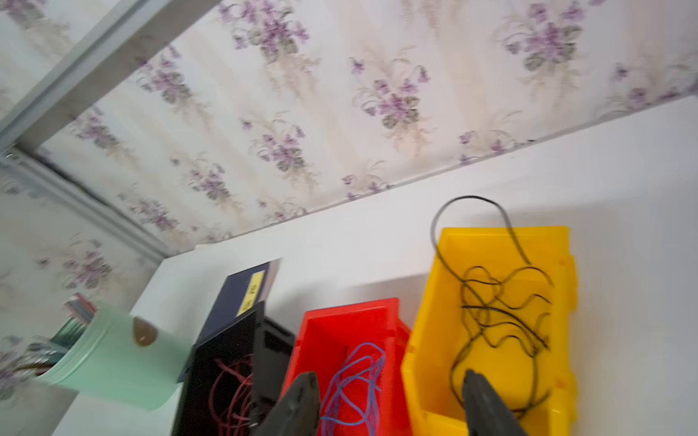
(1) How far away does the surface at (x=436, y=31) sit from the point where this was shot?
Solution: 15.6in
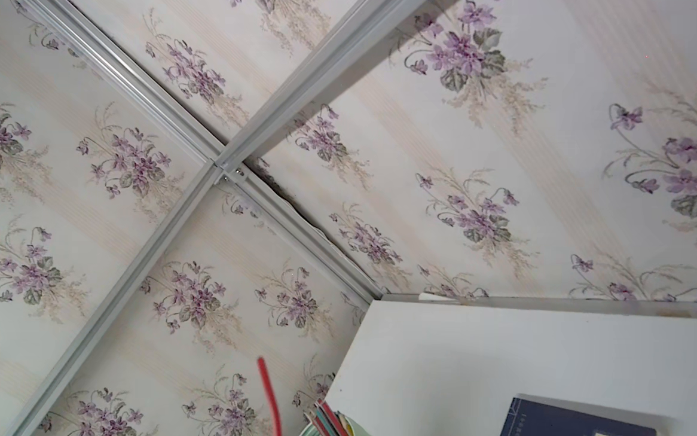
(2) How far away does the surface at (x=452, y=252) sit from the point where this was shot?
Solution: 24.0in
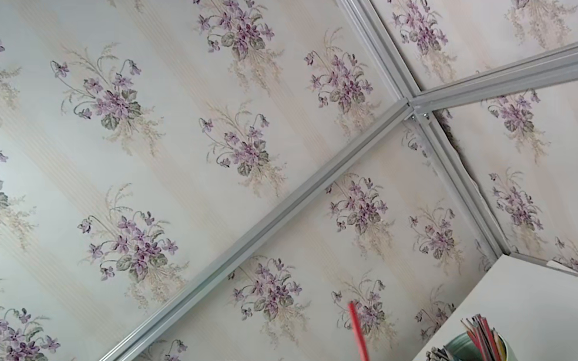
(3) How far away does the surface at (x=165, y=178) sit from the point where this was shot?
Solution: 27.9in
